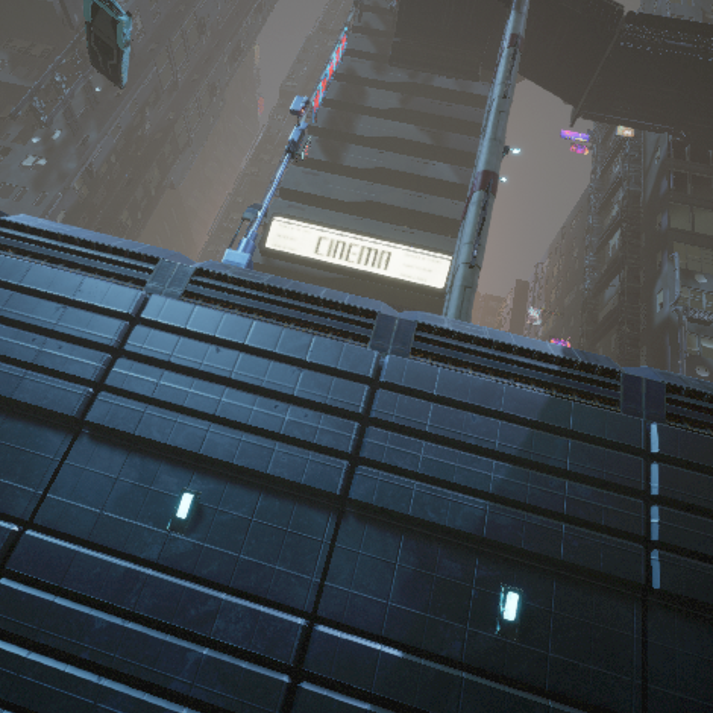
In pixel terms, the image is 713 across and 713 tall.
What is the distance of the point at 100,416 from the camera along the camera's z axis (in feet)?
32.9

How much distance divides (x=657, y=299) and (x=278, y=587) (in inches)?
1104

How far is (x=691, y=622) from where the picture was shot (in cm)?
941

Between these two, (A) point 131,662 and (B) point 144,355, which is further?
(B) point 144,355

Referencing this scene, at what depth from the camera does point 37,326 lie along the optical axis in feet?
36.2

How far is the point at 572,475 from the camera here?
10.5 meters

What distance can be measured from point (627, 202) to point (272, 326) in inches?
1188

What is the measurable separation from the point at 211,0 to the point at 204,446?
5282cm

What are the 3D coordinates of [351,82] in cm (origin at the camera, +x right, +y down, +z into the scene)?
(-63, -1960, 3692)

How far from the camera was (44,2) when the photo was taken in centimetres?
3799

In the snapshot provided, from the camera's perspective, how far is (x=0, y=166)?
108 feet

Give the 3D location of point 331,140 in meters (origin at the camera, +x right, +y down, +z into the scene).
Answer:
(-1.83, -13.92, 32.84)

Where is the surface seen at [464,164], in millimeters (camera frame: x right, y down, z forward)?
(6933, -12496, 34063)

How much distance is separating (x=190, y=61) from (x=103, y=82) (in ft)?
44.5

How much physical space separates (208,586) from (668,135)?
39.0m

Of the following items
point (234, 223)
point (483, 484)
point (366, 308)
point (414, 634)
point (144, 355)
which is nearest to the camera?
point (414, 634)

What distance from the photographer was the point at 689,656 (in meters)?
9.11

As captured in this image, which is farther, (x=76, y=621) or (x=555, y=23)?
(x=555, y=23)

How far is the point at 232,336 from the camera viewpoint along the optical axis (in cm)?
1136

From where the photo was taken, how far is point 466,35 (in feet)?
110

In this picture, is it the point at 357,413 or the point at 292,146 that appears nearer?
the point at 357,413

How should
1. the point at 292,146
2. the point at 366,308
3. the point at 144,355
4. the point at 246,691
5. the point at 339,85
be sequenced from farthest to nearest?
the point at 339,85, the point at 292,146, the point at 366,308, the point at 144,355, the point at 246,691

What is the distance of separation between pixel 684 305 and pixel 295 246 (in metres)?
21.0
